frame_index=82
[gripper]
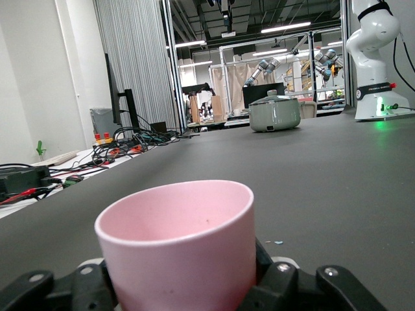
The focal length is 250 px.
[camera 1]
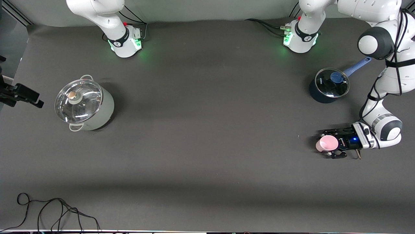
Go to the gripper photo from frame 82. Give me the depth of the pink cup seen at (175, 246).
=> 3.5 inches or so.
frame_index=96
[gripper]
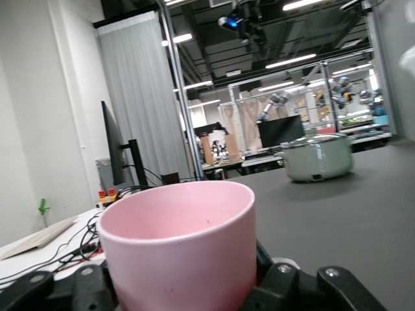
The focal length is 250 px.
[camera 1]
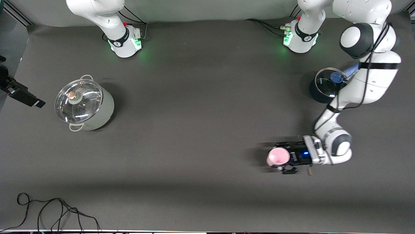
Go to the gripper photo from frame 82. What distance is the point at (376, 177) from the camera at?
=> It's about 13.9 inches away.
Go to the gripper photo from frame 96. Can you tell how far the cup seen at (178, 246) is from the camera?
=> Around 3.2 inches.
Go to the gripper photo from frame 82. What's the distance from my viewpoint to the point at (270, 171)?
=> 18.7 inches.
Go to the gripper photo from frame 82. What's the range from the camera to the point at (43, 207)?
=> 17.7 inches or so.
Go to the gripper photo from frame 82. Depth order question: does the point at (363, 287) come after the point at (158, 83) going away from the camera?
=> No
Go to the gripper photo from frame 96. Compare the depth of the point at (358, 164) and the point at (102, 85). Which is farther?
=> The point at (102, 85) is the more distant one.
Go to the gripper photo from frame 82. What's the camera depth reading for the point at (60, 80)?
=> Estimated at 99.5 inches.
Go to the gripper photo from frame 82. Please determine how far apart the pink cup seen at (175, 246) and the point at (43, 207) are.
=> About 18.3 inches, straight-line.
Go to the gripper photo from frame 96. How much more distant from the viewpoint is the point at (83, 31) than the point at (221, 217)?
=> Roughly 98.4 inches.
